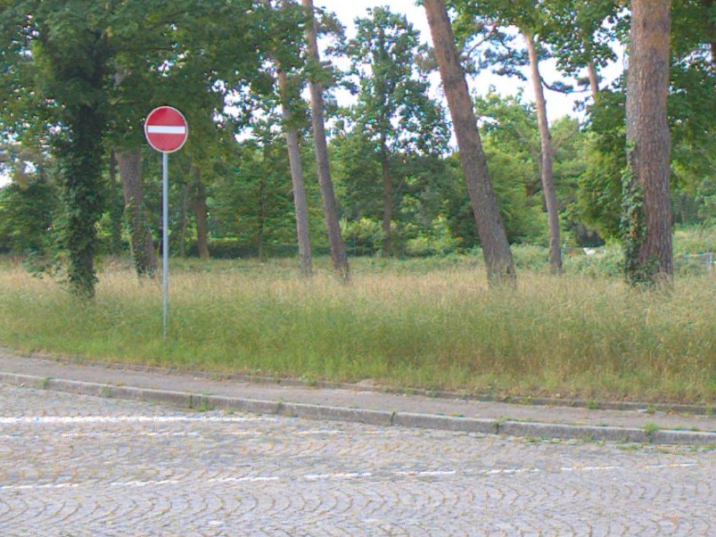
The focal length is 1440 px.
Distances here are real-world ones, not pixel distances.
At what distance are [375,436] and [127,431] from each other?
224 cm

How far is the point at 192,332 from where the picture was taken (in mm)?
19202

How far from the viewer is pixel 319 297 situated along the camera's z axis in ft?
63.4

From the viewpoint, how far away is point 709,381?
585 inches

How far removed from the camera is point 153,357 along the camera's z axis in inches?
747

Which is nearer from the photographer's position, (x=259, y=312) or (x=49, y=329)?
(x=259, y=312)

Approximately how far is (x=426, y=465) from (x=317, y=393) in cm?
496

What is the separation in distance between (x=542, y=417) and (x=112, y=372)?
22.8 ft

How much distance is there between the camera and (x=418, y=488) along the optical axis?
9891mm

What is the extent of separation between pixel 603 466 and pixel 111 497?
12.9ft

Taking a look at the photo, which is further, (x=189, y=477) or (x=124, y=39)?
(x=124, y=39)

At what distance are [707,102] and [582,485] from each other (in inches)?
664

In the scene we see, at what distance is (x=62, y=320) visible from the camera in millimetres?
21941

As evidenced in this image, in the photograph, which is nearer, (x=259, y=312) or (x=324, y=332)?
(x=324, y=332)

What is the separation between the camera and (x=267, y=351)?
706 inches

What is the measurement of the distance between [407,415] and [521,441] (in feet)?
5.52

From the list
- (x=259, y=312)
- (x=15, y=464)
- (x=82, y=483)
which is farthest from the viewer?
(x=259, y=312)

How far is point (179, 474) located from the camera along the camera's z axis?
10.4 m

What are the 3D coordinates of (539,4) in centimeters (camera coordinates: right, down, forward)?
(363, -501, 2859)

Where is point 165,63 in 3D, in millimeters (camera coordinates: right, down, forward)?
(-3638, -3683, 27385)

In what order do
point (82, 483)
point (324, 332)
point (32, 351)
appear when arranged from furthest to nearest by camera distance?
point (32, 351) > point (324, 332) > point (82, 483)

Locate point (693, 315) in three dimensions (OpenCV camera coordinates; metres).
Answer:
(3.65, 0.49, 15.55)

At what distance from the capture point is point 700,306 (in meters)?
15.8
